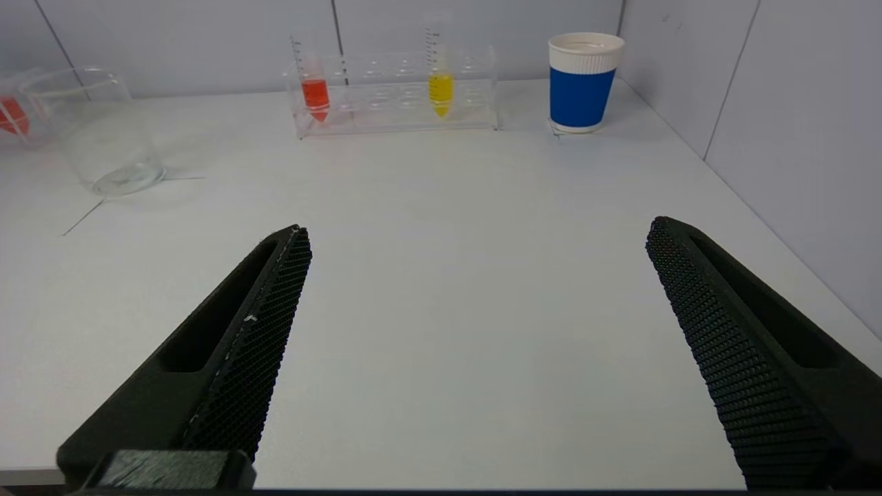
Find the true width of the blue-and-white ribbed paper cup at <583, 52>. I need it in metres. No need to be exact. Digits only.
0.06
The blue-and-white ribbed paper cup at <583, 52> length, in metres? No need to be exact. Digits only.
0.11
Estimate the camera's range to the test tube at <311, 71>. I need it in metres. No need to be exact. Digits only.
0.52
